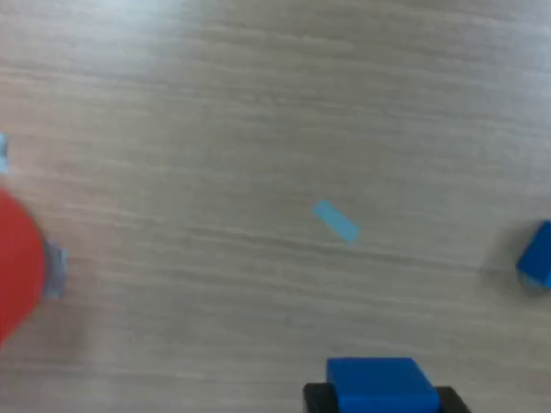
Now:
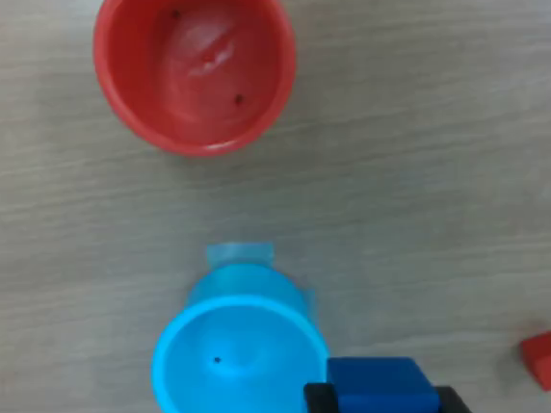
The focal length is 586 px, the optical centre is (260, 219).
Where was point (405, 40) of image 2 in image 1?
[216, 299]
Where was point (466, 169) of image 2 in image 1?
out of view
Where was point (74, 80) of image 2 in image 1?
out of view
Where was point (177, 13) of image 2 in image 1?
out of view
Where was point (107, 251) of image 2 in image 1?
out of view
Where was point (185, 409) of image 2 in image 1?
out of view
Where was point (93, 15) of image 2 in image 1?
out of view
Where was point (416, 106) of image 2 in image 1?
[217, 379]
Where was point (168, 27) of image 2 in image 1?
out of view
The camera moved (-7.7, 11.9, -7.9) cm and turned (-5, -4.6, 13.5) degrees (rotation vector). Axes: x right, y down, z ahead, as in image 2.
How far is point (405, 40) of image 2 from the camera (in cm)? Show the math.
Same point in image 1: (216, 299)
Lens distortion: small
Without the rotation = (216, 299) rotated by (5, 4.6, -13.5) degrees = (277, 250)
Parallax in y = 250 - 40 = 210 px
Pixels from centre = 250 - 219 = 31 px
Depth = (focal length · move down - pixels from centre · move ahead) / parallax = (586 · 11.9 - 31 · (-7.9)) / 210 = (6973.4 - (-244.9)) / 210 = 7218.3 / 210 = 34.4 cm
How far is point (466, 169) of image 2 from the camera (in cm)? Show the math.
Same point in image 1: out of view, so can't triangulate
Depth ≈ 36.8 cm
